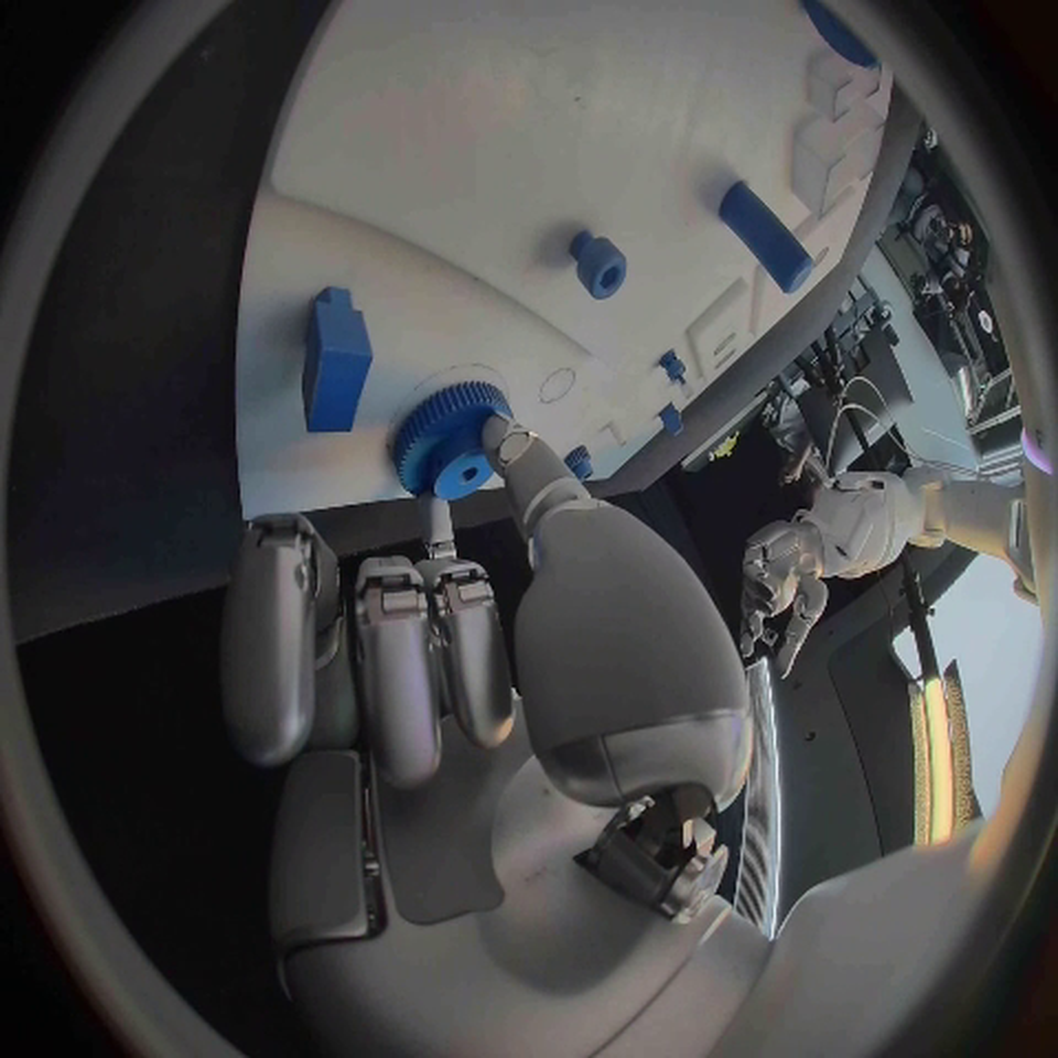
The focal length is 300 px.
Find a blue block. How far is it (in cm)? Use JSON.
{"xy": [340, 353], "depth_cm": 5.3}
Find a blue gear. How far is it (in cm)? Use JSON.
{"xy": [439, 450], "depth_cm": 12.5}
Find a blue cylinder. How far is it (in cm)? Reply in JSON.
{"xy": [600, 265], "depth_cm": 6.5}
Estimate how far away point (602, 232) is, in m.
0.073
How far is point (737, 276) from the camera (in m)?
0.136
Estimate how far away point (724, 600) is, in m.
2.429
